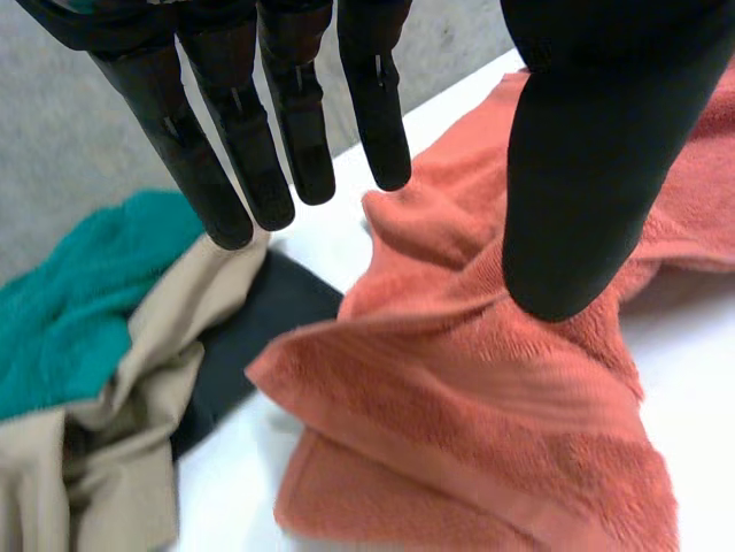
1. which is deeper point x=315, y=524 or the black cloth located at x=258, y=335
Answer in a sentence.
Comparing point x=315, y=524 with the black cloth located at x=258, y=335, the object at greater depth is the black cloth located at x=258, y=335.
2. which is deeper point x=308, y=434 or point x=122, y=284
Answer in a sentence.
Comparing point x=308, y=434 with point x=122, y=284, the object at greater depth is point x=122, y=284.
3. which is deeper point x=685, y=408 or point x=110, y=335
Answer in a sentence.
Comparing point x=685, y=408 with point x=110, y=335, the object at greater depth is point x=110, y=335.
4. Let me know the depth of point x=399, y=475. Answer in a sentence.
The camera sees point x=399, y=475 at a depth of 21.6 cm.
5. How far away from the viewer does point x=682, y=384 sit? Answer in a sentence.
The image puts point x=682, y=384 at a depth of 20.7 cm.
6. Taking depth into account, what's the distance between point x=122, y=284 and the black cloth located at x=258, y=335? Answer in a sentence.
The segment joining point x=122, y=284 and the black cloth located at x=258, y=335 has a length of 9.4 cm.
